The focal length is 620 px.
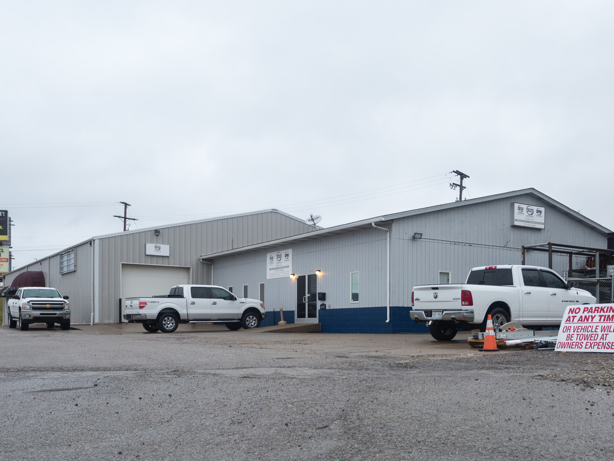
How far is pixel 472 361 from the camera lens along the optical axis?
382 inches

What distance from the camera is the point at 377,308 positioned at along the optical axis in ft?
68.3

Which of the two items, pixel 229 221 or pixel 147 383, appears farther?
pixel 229 221

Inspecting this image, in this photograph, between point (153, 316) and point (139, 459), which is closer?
point (139, 459)

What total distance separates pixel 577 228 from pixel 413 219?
9.61 metres

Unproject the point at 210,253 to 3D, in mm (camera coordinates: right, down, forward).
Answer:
(-4926, 1207, 31869)

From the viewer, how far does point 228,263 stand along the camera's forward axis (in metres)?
31.2

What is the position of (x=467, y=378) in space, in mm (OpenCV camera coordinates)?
(1952, 1804, 7461)

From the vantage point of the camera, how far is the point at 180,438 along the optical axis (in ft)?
15.4

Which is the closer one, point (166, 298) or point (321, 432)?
point (321, 432)

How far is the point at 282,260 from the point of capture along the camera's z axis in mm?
26607

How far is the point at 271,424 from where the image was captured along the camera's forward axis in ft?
16.6

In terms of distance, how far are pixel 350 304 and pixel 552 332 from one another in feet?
32.1

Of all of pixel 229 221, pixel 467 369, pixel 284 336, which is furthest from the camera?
pixel 229 221

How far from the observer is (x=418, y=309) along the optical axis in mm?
15608

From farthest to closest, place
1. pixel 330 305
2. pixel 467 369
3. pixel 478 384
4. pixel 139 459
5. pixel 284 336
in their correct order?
pixel 330 305
pixel 284 336
pixel 467 369
pixel 478 384
pixel 139 459

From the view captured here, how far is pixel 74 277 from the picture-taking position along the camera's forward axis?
105 ft

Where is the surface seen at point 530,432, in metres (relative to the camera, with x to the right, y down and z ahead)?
(1.67, 1.51, 4.56)

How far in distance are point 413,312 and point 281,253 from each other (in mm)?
11831

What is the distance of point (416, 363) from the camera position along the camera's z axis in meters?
9.43

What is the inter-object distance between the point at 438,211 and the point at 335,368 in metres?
13.7

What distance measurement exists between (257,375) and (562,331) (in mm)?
6580

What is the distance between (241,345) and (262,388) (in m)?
7.97
